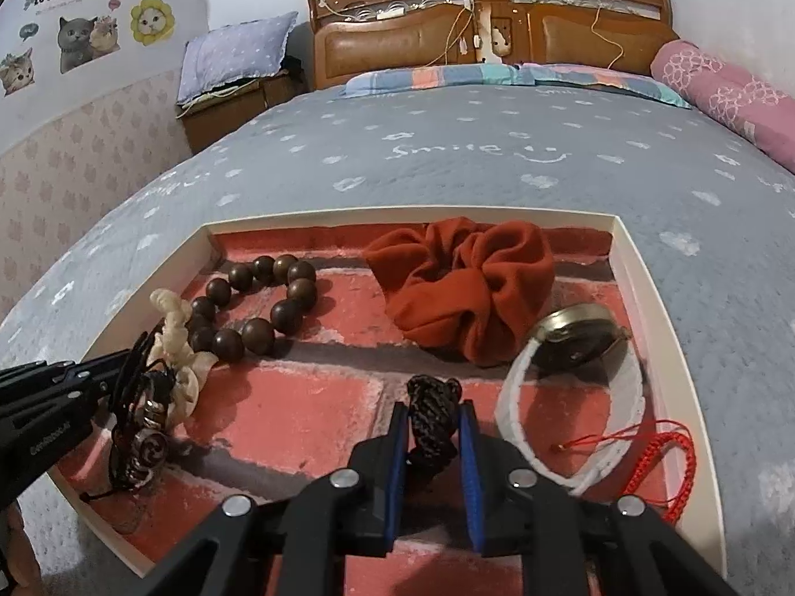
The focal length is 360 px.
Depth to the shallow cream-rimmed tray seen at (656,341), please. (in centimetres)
14.0 cm
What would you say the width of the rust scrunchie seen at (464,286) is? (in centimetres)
8.6 cm
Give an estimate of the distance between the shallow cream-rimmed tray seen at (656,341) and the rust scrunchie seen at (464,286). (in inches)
3.7 in
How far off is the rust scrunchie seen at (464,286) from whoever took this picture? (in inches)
6.1 in
